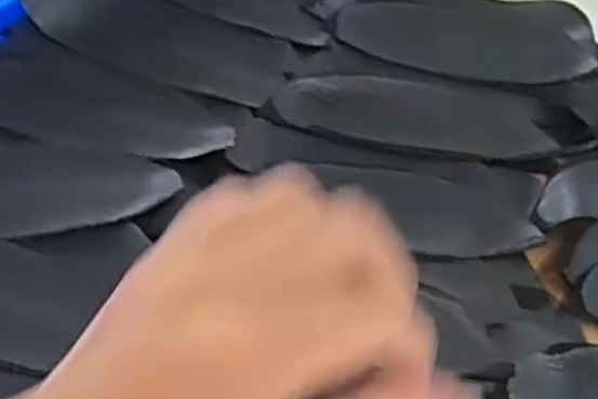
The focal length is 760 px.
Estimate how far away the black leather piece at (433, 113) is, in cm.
36.9
